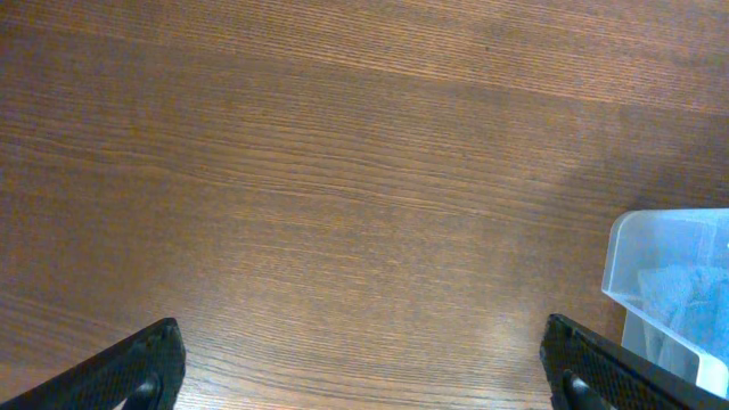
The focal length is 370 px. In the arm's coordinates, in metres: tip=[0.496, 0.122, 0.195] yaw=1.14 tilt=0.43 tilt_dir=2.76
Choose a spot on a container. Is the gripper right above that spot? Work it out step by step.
Container: pixel (666, 265)
Spot straight below the gripper: (369, 241)
Error right in the image ≈ 0.236 m
Error up in the image ≈ -0.016 m
Image right, in the arm's axes = (cos(yaw), sin(yaw)) = (cos(1.14), sin(1.14)) = (0.418, 0.909)
Image up, in the arm's axes = (-sin(yaw), cos(yaw)) = (-0.909, 0.418)
Move = error right × image right + error up × image up = 0.236 × (0.418, 0.909) + (-0.016) × (-0.909, 0.418) = (0.113, 0.208) m
Goal = tip + move = (0.496, 0.122) + (0.113, 0.208) = (0.609, 0.330) m
Distance to move = √(0.113² + 0.208²) = 0.237 m
Lined up (within 0.02 m)? 0.237 ≥ 0.02, so no
